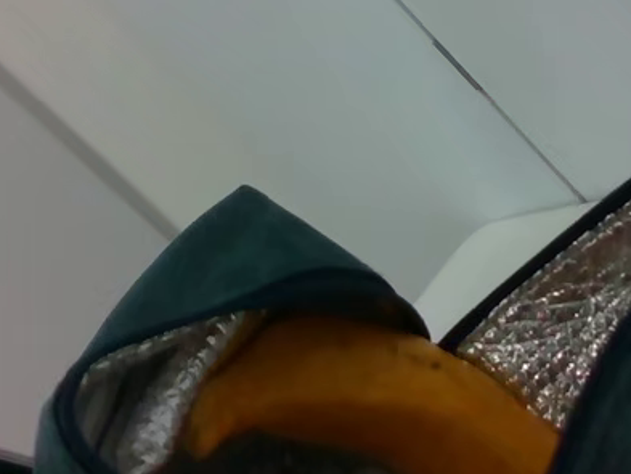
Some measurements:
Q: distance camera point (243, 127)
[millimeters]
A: 908 mm
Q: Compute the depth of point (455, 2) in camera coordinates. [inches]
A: 21.8 in
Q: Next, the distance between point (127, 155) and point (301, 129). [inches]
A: 18.8 in
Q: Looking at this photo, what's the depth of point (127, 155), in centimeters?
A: 124.7 cm
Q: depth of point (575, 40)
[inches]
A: 20.2 in
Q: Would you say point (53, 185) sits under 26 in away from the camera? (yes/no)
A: no
